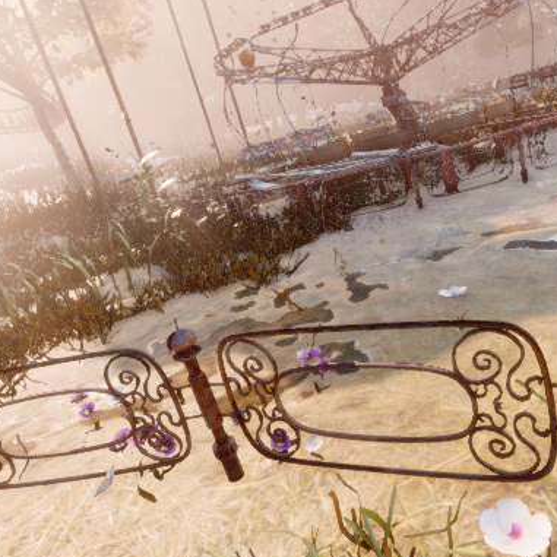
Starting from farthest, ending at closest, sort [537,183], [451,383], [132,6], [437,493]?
[132,6], [537,183], [451,383], [437,493]

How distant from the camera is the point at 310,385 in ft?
12.3

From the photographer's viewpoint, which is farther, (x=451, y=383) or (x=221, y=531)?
(x=451, y=383)

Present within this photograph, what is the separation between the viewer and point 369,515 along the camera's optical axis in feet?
6.53

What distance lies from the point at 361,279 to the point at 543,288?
2.23 m

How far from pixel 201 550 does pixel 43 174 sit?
41795 millimetres

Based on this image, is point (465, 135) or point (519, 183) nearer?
point (519, 183)

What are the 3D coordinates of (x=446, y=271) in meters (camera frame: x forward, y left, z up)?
(5.14, -1.95, 0.08)

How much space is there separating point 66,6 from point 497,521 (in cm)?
3171

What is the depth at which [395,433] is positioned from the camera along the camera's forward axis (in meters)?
2.80

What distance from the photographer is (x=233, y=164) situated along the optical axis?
25.0 meters

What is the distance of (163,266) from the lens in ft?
35.5

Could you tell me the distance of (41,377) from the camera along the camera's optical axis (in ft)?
19.1

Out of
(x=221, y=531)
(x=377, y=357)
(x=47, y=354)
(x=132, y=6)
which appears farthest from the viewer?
(x=132, y=6)

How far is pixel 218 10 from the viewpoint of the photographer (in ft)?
207

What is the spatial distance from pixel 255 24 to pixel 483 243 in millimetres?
66755

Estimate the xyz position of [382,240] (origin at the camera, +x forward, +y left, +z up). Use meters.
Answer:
(7.18, -1.67, 0.60)

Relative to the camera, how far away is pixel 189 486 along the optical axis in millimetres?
2998

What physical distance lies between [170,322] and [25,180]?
3925 cm

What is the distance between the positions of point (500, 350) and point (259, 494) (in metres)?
1.97

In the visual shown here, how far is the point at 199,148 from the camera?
181 feet

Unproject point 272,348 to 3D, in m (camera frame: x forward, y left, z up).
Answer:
(4.65, 0.02, -0.69)

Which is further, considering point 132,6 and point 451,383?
point 132,6
